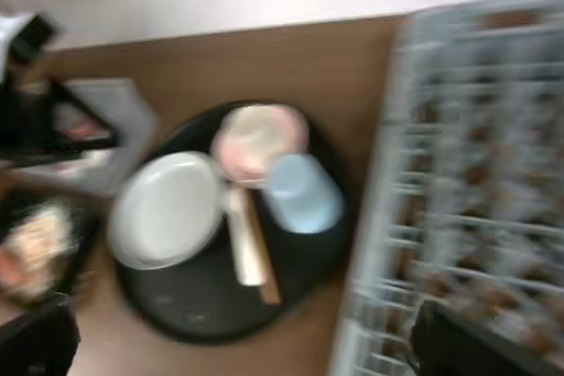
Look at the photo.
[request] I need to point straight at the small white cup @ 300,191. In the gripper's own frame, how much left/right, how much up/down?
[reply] 57 millimetres right, 90 millimetres down
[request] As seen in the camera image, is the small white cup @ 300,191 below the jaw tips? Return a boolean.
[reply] false
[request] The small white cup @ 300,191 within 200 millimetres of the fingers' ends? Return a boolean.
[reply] false
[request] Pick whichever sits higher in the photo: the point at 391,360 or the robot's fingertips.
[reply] the robot's fingertips
